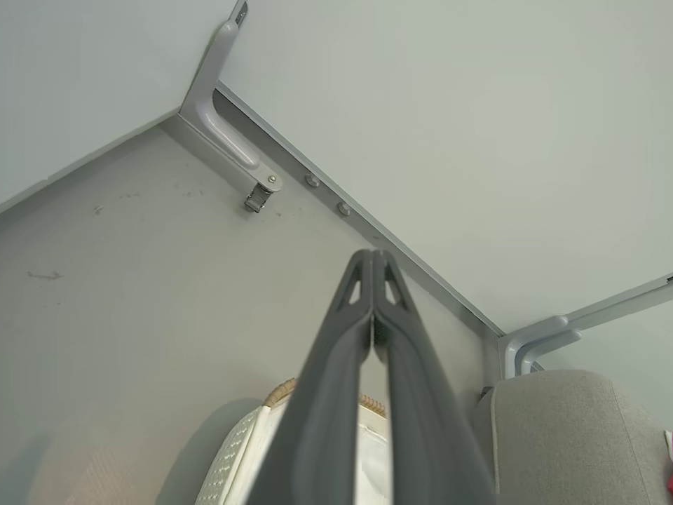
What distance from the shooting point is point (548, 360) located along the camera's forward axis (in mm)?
916

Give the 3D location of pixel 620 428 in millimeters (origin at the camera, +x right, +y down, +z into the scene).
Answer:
(434, 272, 482)

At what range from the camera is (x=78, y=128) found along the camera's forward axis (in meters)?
0.38

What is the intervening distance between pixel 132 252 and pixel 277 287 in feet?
0.74

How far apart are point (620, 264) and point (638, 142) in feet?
0.91

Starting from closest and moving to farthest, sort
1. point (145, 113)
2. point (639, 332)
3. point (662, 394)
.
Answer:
1. point (145, 113)
2. point (639, 332)
3. point (662, 394)

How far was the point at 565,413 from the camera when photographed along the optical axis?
0.53 meters

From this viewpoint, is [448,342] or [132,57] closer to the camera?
[132,57]

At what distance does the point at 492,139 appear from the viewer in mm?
574

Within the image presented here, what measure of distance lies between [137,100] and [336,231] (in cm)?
45.5

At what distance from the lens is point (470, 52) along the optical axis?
49.8 cm

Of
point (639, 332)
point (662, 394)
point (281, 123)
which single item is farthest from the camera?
point (662, 394)

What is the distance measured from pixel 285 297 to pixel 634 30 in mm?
663

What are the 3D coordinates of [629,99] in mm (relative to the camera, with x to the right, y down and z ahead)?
(449, -235, 468)

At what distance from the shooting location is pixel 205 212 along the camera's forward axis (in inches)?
23.59

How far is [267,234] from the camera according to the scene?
0.66m

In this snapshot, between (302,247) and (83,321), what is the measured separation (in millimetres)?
372

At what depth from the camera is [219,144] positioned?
1.928 ft

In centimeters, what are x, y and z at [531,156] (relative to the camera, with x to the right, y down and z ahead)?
(34.7, -17.2, 57.3)

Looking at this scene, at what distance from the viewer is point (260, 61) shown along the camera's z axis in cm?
60.5

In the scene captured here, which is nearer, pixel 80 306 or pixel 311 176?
pixel 80 306

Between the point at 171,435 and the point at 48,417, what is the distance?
128 mm

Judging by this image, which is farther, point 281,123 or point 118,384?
point 281,123
